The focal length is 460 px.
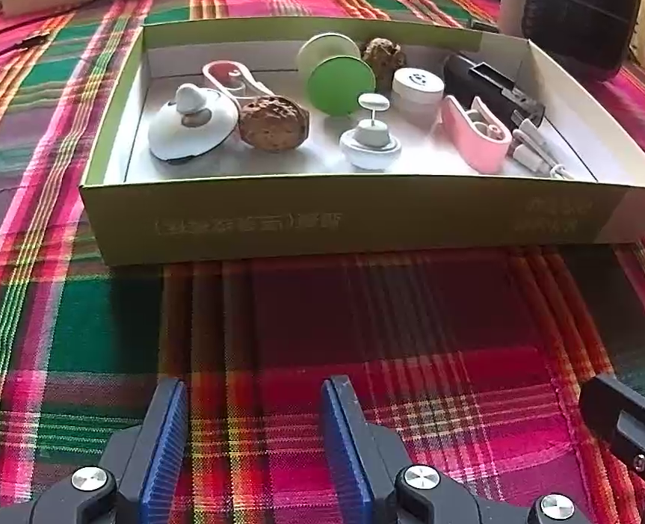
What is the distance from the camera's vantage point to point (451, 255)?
17.1cm

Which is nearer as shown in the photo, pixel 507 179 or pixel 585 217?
pixel 507 179

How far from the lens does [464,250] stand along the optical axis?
173 mm

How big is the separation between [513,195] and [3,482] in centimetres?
18.6

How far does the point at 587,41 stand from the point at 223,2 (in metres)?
0.30

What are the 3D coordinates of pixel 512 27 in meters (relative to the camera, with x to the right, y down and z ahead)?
(0.155, -0.181, 0.307)

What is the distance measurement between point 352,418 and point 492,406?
0.191 ft

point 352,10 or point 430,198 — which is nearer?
point 430,198

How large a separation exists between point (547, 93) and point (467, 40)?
5.9 cm

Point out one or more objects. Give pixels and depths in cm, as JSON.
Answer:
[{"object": "walnut", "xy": [273, 126], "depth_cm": 17.8}, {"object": "pink clip", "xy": [472, 132], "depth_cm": 20.3}, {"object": "white knobbed lid", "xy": [190, 125], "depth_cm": 17.5}, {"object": "green round lid", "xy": [340, 84], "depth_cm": 20.8}]

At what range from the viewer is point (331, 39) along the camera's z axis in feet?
0.71

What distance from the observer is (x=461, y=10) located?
0.40 m

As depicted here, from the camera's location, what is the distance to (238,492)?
108 millimetres

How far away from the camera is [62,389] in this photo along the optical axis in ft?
0.39

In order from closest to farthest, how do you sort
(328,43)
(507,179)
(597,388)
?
(597,388), (507,179), (328,43)

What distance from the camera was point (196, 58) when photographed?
23.4cm

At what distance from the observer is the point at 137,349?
0.432 ft

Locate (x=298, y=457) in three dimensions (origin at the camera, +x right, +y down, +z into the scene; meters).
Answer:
(-0.005, 0.052, 0.116)
